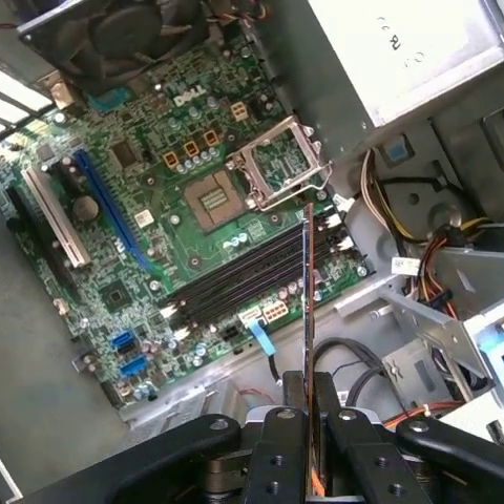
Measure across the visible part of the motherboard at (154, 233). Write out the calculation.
Actual span ≈ 24.7 cm
Endpoints: (47, 289), (317, 148)
Apparent span = sqrt((317 - 47)^2 + (289 - 148)^2) = 305 px
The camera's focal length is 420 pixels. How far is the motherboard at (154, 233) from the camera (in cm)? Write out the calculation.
Depth = focal length * actual span / apparent span = 420 * 24.7 / 305 = 34.0 cm
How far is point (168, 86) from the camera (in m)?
0.335
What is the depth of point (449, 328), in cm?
22.7
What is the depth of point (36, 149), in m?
0.334
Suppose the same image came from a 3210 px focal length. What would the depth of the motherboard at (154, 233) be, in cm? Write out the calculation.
Depth = focal length * actual span / apparent span = 3210 * 24.7 / 305 = 260.0 cm
